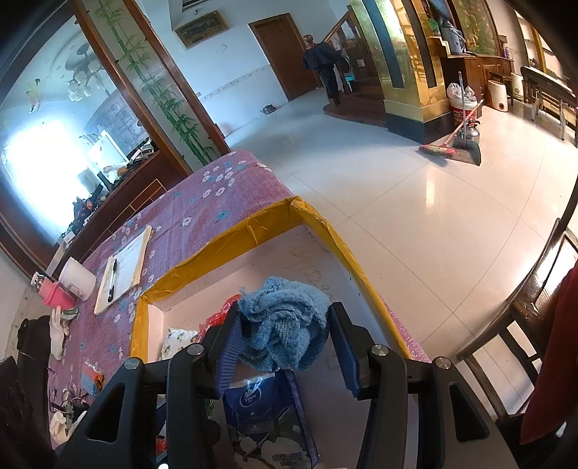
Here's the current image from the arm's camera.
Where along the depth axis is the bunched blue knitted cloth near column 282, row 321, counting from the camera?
The estimated depth of the bunched blue knitted cloth near column 282, row 321 from the camera is 0.10 m.
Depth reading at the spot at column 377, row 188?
The picture puts the spot at column 377, row 188 at a depth of 1.33 m.
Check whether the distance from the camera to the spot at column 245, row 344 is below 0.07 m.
no
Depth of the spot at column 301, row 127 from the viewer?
The spot at column 301, row 127 lies at roughly 2.55 m from the camera.
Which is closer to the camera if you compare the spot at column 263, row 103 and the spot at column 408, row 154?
Of the spot at column 263, row 103 and the spot at column 408, row 154, the shallower in depth is the spot at column 408, row 154.
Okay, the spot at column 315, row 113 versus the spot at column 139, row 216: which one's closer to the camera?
Of the two, the spot at column 315, row 113 and the spot at column 139, row 216, the one nearest the camera is the spot at column 139, row 216.
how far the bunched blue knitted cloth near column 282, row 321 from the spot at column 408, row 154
Measured in 3D, the distance from the bunched blue knitted cloth near column 282, row 321 to the spot at column 408, row 154 is 1.81 m.
